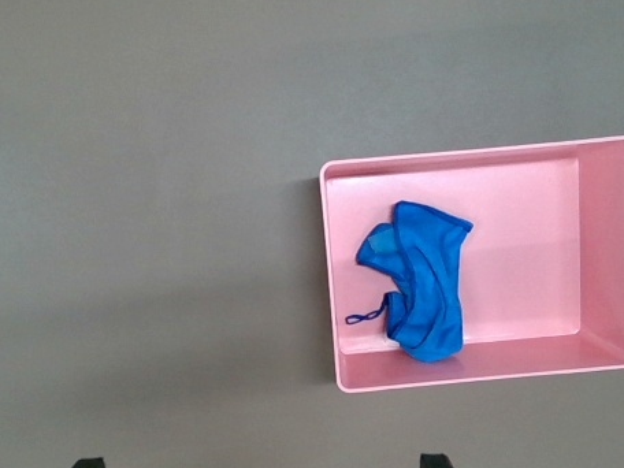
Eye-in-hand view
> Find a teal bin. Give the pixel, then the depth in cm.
Teal bin not found
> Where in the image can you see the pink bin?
(x=542, y=244)
